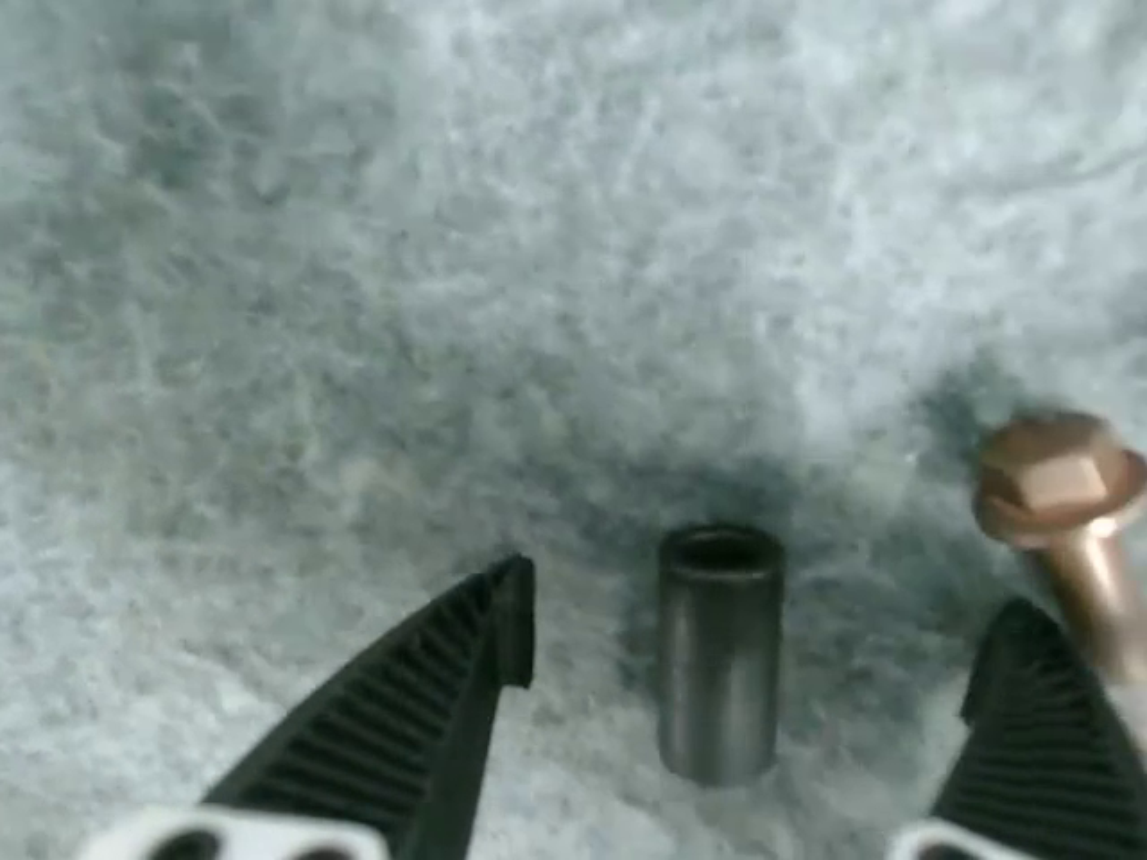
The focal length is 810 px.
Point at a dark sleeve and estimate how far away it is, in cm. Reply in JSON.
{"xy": [723, 651], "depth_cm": 11.4}
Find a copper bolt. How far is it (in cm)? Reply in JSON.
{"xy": [1072, 513], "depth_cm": 10.2}
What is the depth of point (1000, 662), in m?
0.101
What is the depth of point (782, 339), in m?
0.111
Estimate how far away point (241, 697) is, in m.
0.151
